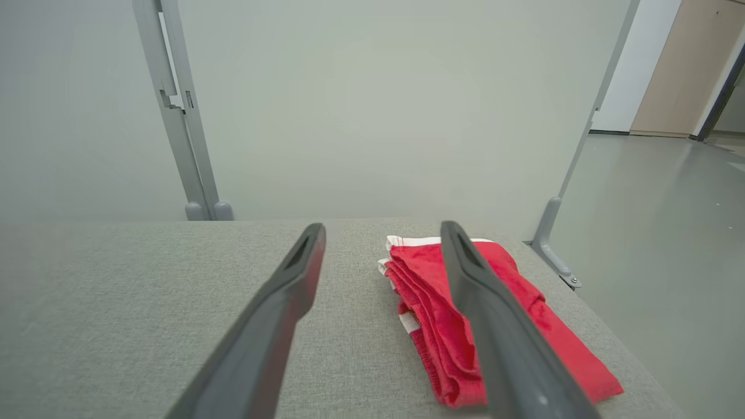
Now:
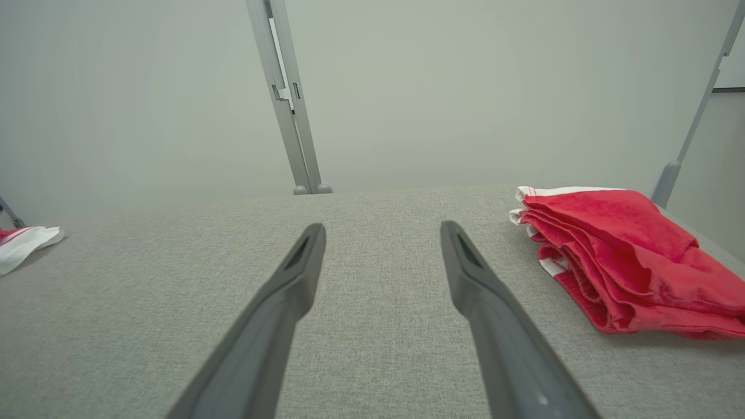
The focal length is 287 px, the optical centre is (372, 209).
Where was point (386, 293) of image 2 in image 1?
hidden
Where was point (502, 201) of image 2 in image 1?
[384, 241]
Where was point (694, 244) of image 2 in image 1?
[540, 298]
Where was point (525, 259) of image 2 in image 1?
[388, 313]
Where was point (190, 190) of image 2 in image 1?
[53, 201]
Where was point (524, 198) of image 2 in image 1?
[390, 248]
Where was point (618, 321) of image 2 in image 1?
[448, 395]
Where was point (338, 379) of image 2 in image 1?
out of view
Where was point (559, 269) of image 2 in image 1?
[415, 325]
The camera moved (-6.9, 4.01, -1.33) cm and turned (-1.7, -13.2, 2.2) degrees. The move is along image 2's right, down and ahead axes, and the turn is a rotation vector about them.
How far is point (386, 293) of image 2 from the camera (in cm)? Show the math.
In image 1: hidden, so can't triangulate
Estimated depth ≈ 25.7 cm
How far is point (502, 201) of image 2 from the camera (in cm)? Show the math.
In image 1: (384, 241)
Lens distortion: small
Without the rotation = (384, 241) rotated by (1.7, 13.2, -2.2) degrees = (453, 232)
Disparity in x = 453 − 502 = -49 px
Pixels from centre = 453 − 372 = 81 px
Depth = (focal length × move right − pixels from centre × move ahead) ÷ disparity = (287 × (-6.9) − 81 × (-1.33)) ÷ (-49) = (-1980.3 − (-107.73)) ÷ (-49) = -1872.57 ÷ (-49) = 38.2 cm
